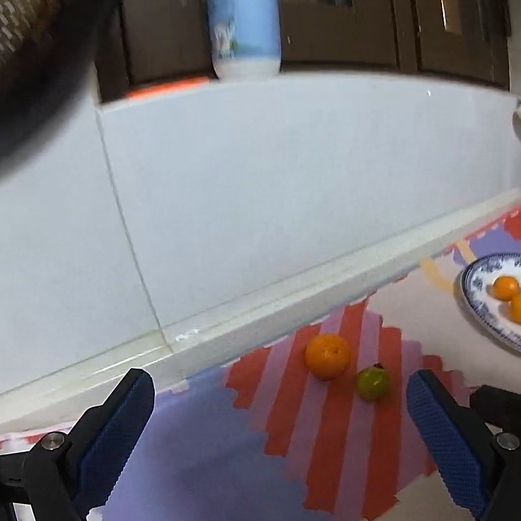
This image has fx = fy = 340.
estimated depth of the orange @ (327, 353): 27 cm.
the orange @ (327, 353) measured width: 4 cm.
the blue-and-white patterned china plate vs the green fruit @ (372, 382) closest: The green fruit.
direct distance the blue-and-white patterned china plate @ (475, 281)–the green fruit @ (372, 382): 22 cm.
